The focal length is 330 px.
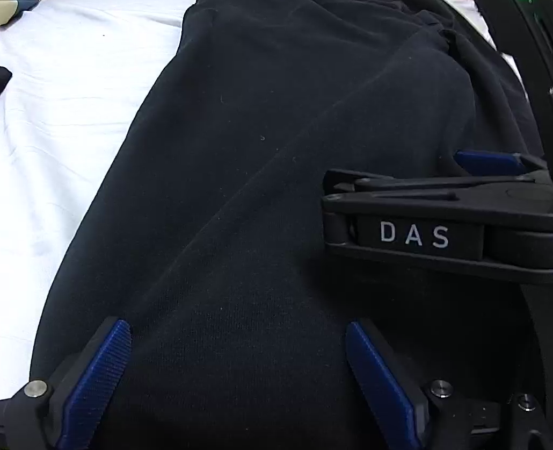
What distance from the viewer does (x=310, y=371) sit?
0.359ft

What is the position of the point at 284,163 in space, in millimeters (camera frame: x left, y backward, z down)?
(-4, -161, -30)

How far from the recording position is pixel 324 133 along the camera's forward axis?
0.175 metres

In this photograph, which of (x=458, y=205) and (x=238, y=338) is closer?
(x=458, y=205)

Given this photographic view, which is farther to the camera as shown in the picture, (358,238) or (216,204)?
(216,204)

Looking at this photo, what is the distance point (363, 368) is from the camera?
0.097 m

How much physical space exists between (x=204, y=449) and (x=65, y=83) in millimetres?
322

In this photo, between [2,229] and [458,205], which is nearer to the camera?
[458,205]

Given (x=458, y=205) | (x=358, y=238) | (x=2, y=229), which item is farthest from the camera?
(x=2, y=229)

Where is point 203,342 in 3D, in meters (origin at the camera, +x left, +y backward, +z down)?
(0.025, -0.111, 0.042)

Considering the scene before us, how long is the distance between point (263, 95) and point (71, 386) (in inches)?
8.42

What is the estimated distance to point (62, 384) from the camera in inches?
2.53

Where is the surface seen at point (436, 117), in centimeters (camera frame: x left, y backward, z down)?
(-11.2, -20.1, -7.3)

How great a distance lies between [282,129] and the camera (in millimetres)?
203

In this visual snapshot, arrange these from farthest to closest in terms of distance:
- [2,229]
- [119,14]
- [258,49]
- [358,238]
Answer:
[119,14]
[258,49]
[2,229]
[358,238]

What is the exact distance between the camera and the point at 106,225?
13.7 cm

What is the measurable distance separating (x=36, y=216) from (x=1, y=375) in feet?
0.312

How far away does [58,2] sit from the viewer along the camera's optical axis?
468 millimetres

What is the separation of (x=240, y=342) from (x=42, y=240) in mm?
126

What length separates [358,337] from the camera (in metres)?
0.104

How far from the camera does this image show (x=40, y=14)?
1.393 feet

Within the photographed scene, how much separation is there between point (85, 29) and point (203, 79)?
29.6 cm

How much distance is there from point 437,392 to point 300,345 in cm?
5.6
